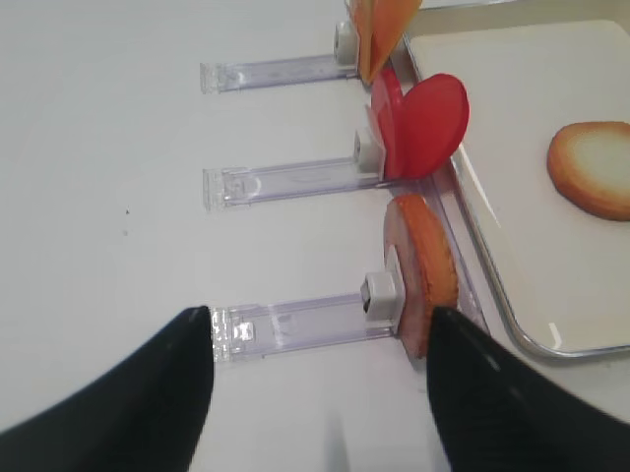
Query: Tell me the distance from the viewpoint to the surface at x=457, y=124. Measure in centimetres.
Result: About 34.5 cm.
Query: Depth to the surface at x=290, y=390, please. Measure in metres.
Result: About 0.310 m.
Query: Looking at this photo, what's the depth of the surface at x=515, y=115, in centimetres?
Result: About 44.3 cm.
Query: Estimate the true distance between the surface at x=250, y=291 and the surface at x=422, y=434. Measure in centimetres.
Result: About 14.7 cm.
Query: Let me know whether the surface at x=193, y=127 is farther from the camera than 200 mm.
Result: Yes.
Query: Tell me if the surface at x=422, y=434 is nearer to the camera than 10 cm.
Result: No.
